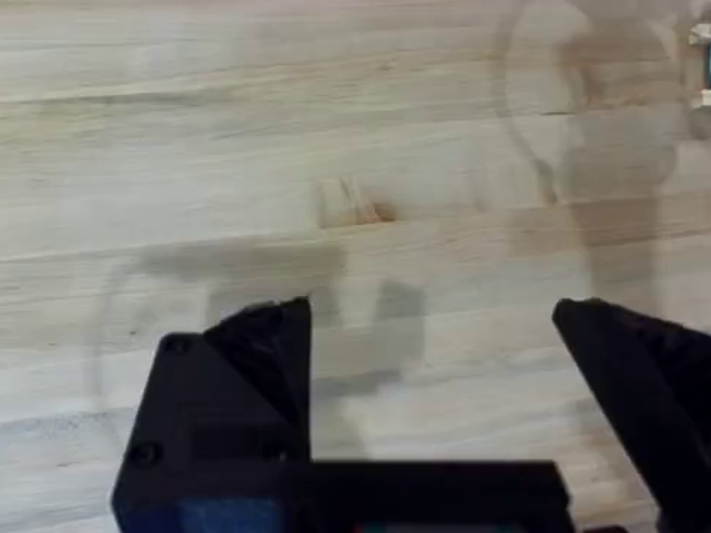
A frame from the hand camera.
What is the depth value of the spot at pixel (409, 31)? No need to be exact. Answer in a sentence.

Along the camera's viewing axis, the spot at pixel (409, 31) is 53 cm out.

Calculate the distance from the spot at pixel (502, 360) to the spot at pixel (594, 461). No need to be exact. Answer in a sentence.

The spot at pixel (502, 360) and the spot at pixel (594, 461) are 14 cm apart.

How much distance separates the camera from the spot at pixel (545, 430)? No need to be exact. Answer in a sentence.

Measured from the camera, the spot at pixel (545, 430) is 54 cm away.

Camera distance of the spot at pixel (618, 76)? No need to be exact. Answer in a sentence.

The camera sees the spot at pixel (618, 76) at a depth of 57 cm.

